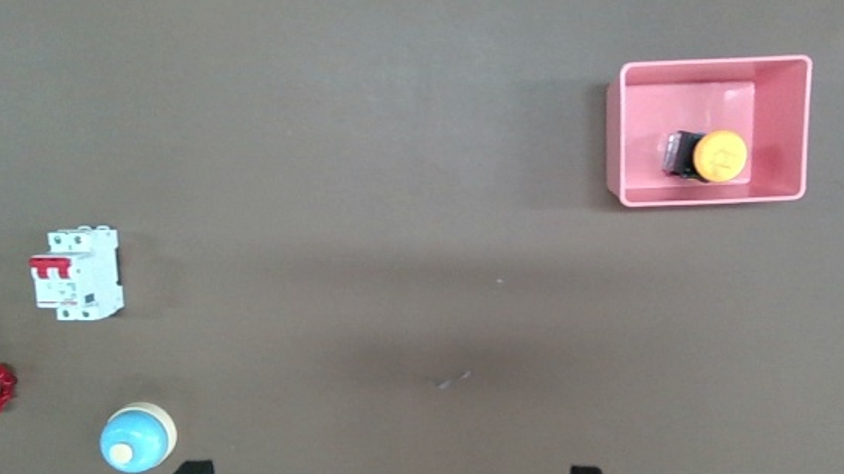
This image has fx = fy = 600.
To be horizontally centred in the photo, the pink box near <756, 97> would need to move left.
The move from the pink box near <756, 97> to the yellow cap near <721, 151> in camera left/right, up/down and forward/back is 0.062 metres to the left, 0.060 metres down and 0.068 metres back.
